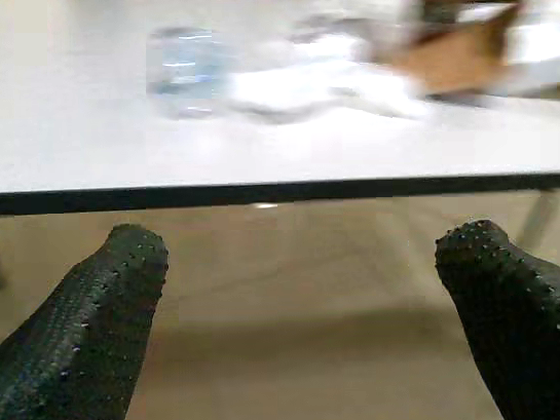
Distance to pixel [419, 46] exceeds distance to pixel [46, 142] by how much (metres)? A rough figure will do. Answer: 0.15 m
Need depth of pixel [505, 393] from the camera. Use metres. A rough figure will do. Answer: 0.08 m
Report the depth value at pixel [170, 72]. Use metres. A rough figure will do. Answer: 0.31 m
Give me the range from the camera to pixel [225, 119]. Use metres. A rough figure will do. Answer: 0.29 m
